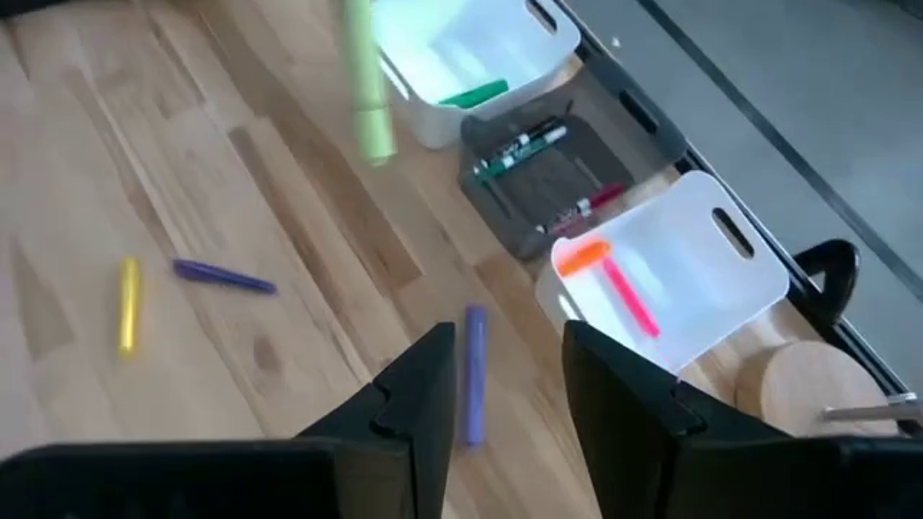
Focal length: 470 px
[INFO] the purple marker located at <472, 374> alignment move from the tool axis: left 0.9 centimetres / down 18.6 centimetres
